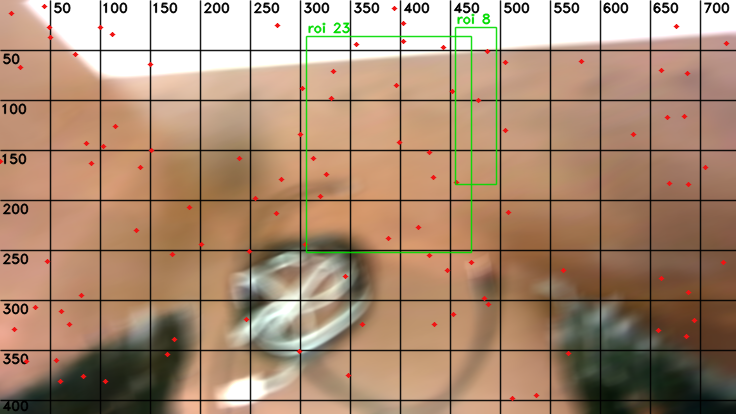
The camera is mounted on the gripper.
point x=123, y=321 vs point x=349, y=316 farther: point x=123, y=321
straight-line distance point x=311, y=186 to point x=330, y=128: 10.3 centimetres
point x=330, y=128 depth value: 53.4 centimetres
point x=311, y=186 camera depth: 48.1 centimetres
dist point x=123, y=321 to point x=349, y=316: 29.4 centimetres
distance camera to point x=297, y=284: 40.7 centimetres
